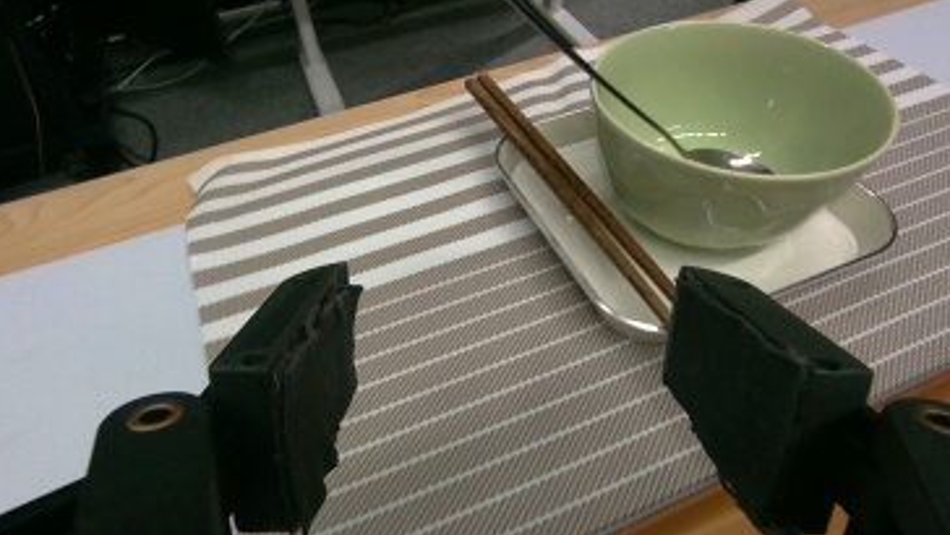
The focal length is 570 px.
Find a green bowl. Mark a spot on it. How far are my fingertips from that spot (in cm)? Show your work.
Where the fingertips would meet: pixel (511, 320), depth ≈ 11.2 cm
Green bowl: pixel (750, 90), depth ≈ 27.8 cm
Forward = object depth - fingertip depth = 27.8 - 11.2 = 16.6 cm
Right of the fingertips ≈ 13.5 cm
Down from the fingertips ≈ -10.4 cm
Total distance = sqrt(forward^2 + right^2 + down^2) = sqrt(16.6^2 + 13.5^2 + (-10.4)^2) = 23.8 cm
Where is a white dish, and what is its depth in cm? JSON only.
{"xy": [849, 230], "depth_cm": 26.7}
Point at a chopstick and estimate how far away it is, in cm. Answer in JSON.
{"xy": [619, 244], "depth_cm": 24.7}
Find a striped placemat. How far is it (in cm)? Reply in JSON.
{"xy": [518, 444], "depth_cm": 21.1}
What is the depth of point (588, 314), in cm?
24.8
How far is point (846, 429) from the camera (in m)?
0.072
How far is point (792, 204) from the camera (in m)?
0.211
